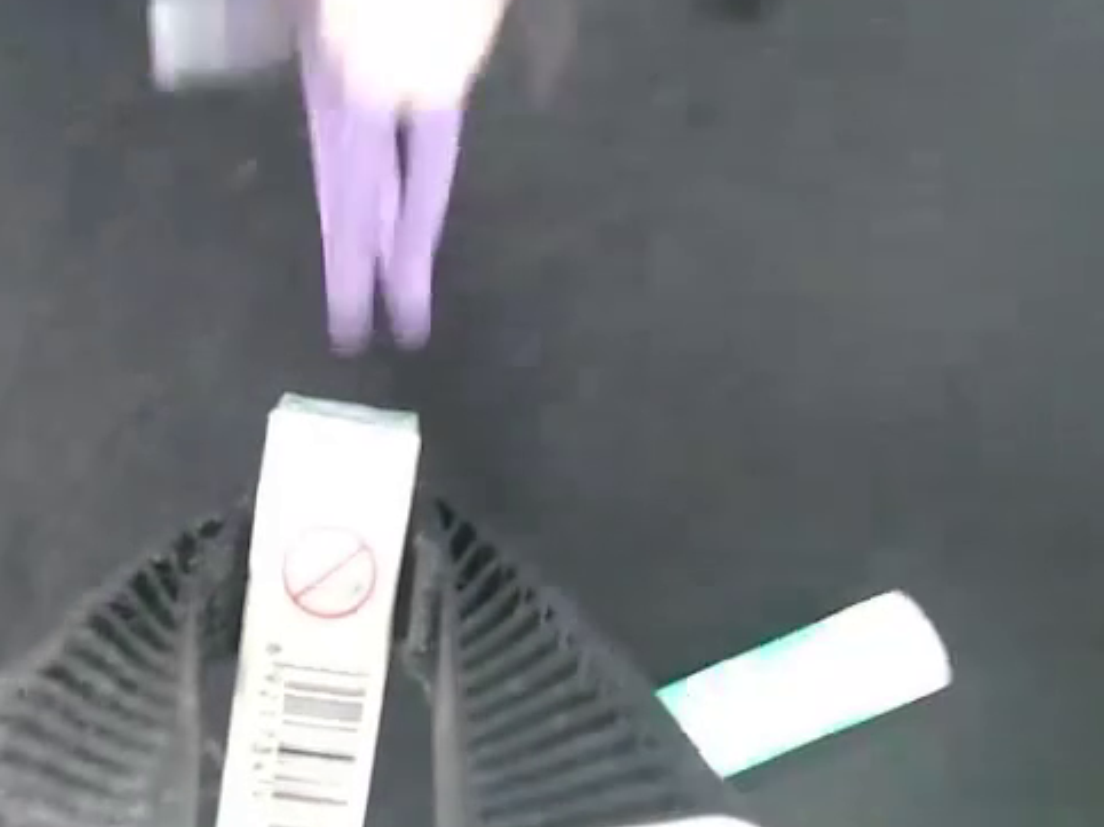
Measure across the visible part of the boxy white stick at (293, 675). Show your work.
True size ≈ 1.9 cm
Edge pixels: (236, 667), (383, 689)
Size in pixels = √((383 - 236)² + (689 - 667)²) = 149 px
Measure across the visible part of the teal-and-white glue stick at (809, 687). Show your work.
True size ≈ 2.1 cm
Edge pixels: (787, 635), (829, 734)
Size in pixels = √((829 - 787)² + (734 - 635)²) = 108 px
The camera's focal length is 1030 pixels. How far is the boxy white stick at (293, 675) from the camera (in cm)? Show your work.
Distance = focal length · true size / size in pixels = 1030 · 1.9 / 149 = 13.1 cm
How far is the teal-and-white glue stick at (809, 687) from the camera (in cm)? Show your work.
Distance = focal length · true size / size in pixels = 1030 · 2.1 / 108 = 20.0 cm
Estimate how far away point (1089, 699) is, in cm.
20.8
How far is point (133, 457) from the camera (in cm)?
21.7
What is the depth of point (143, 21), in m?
0.210
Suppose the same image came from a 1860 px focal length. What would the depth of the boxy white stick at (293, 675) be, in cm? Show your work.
Distance = focal length · true size / size in pixels = 1860 · 1.9 / 149 = 23.7 cm
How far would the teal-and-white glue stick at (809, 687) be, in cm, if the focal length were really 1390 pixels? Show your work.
Distance = focal length · true size / size in pixels = 1390 · 2.1 / 108 = 27.0 cm
